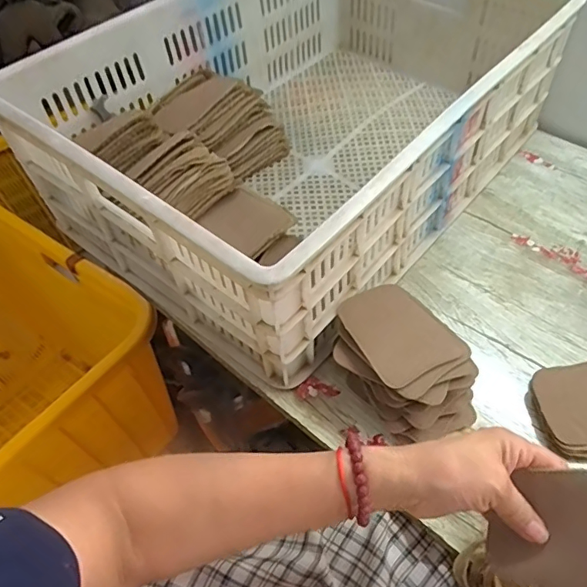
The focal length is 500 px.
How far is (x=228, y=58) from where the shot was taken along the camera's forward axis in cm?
79.7

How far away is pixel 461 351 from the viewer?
0.457 metres

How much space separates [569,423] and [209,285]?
1.208 feet

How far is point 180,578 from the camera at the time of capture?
406 mm

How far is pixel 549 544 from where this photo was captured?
31.3 cm

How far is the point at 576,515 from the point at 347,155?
57.8cm

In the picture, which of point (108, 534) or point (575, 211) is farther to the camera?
point (575, 211)

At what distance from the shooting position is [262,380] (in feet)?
1.715

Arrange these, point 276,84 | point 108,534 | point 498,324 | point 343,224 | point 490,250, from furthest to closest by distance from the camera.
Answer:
point 276,84, point 490,250, point 498,324, point 343,224, point 108,534

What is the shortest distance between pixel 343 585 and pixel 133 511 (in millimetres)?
214

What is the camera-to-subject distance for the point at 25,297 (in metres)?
1.220

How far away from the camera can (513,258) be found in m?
0.614

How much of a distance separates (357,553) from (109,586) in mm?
212

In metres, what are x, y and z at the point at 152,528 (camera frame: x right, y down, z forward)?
(-0.088, 0.148, 0.311)

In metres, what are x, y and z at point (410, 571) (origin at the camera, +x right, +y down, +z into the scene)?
(0.105, 0.249, 0.421)

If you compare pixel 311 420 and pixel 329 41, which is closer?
pixel 311 420

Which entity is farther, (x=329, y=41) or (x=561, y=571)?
(x=329, y=41)

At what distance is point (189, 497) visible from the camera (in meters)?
0.312

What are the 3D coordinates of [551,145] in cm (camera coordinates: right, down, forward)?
(40.3, -23.0, 76.6)

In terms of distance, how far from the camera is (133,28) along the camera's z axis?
66.7 cm

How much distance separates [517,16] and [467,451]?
0.668m

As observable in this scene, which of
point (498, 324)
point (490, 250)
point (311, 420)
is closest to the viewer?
point (311, 420)

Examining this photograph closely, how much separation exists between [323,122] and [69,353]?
35.79 inches
